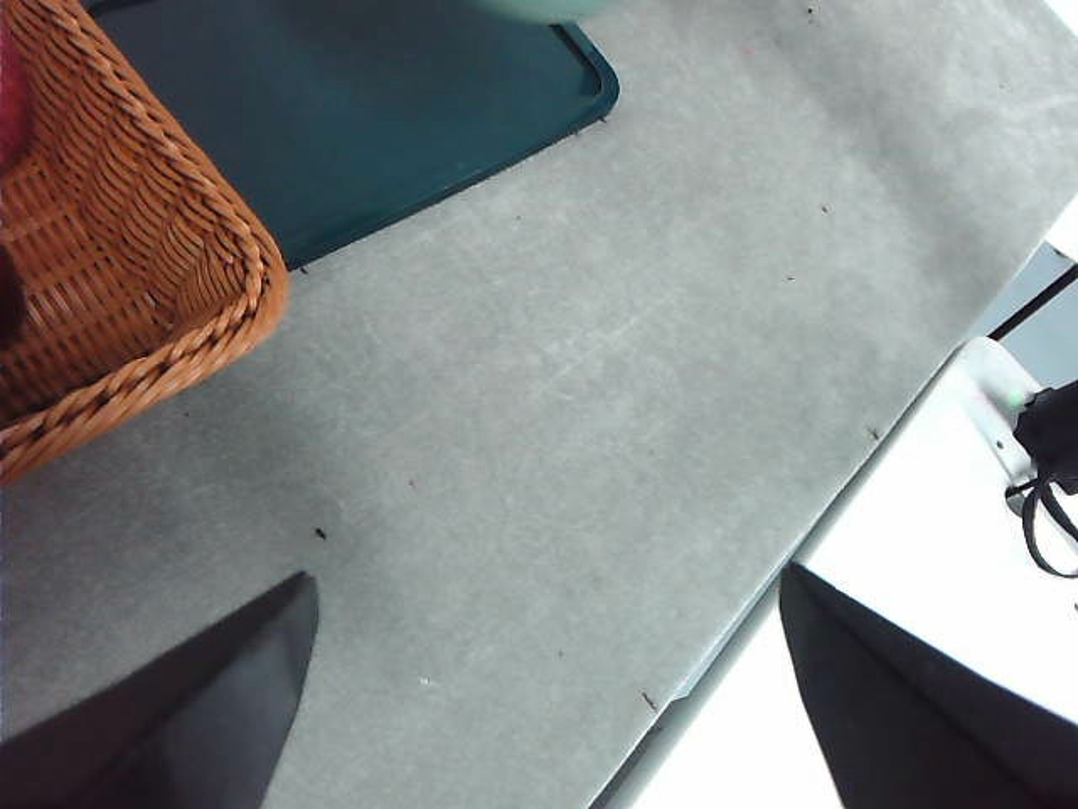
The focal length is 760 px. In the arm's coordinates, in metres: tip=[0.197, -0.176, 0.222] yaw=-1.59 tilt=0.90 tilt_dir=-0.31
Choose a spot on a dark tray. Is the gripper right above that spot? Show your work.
Dark tray: pixel (346, 113)
Going straight down, the gripper lands at: (378, 721)
Error right in the image: about -0.047 m
Error up in the image: about 0.281 m
Image right, in the arm's axes = (cos(yaw), sin(yaw)) = (cos(-1.59), sin(-1.59)) = (-0.019, -1.000)
Image up, in the arm's axes = (-sin(yaw), cos(yaw)) = (1.000, -0.019)
Move = error right * image right + error up * image up = -0.047 * (-0.019, -1.000) + 0.281 * (1.000, -0.019) = (0.282, 0.042) m
Goal = tip + move = (0.197, -0.176) + (0.282, 0.042) = (0.479, -0.134) m
Length of the move = sqrt(0.282^2 + 0.042^2) = 0.285 m
Lined up (within 0.02 m)? 0.285 >= 0.02, so no
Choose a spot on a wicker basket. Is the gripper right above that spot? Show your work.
Wicker basket: pixel (155, 278)
Going straight down, the gripper lands at: (378, 721)
Error right in the image: about -0.106 m
Error up in the image: about 0.155 m
Image right, in the arm's axes = (cos(yaw), sin(yaw)) = (cos(-1.59), sin(-1.59)) = (-0.019, -1.000)
Image up, in the arm's axes = (-sin(yaw), cos(yaw)) = (1.000, -0.019)
Move = error right * image right + error up * image up = -0.106 * (-0.019, -1.000) + 0.155 * (1.000, -0.019) = (0.157, 0.103) m
Goal = tip + move = (0.197, -0.176) + (0.157, 0.103) = (0.354, -0.073) m
Length of the move = sqrt(0.157^2 + 0.103^2) = 0.188 m
Lined up (within 0.02 m)? 0.188 >= 0.02, so no
